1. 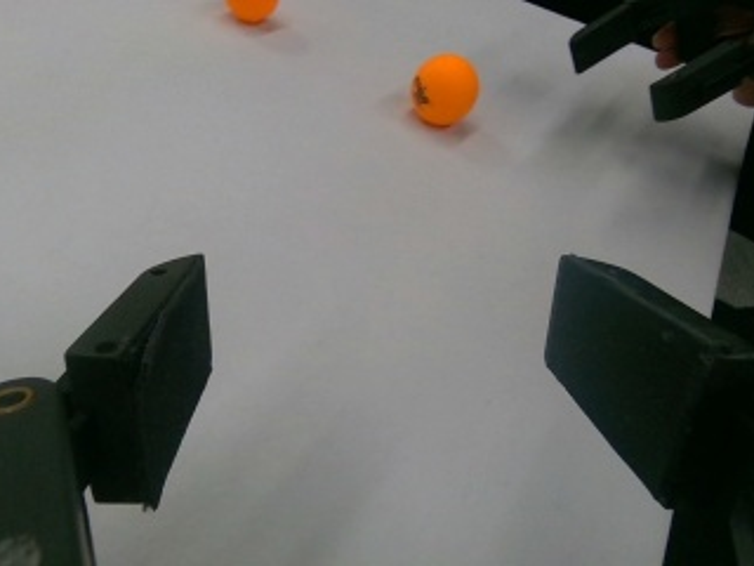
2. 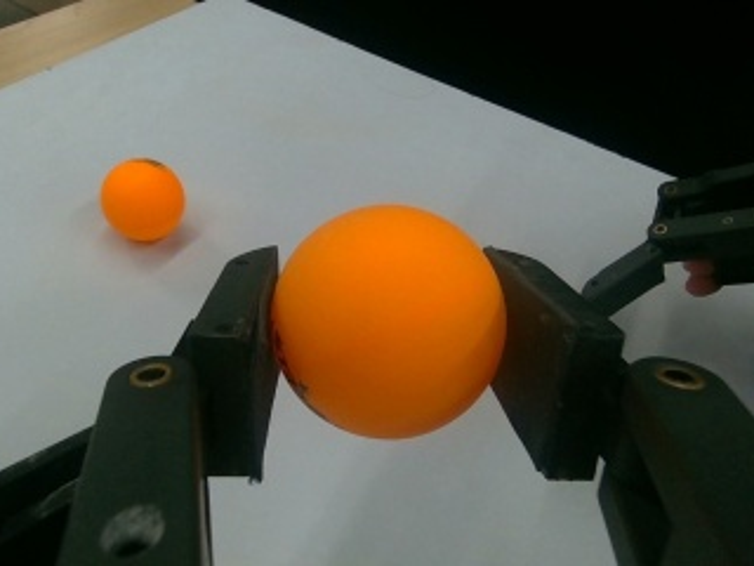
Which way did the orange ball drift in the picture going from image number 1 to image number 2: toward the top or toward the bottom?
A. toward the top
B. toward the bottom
B.
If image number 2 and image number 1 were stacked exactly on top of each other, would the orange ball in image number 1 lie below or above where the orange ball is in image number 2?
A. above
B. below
A.
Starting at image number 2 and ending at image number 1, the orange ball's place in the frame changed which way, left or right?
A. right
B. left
A.
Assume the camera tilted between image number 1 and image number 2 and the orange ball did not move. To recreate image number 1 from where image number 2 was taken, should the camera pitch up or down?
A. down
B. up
A.
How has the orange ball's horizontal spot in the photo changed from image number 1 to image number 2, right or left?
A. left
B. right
A.
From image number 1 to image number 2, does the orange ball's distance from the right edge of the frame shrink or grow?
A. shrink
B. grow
B.
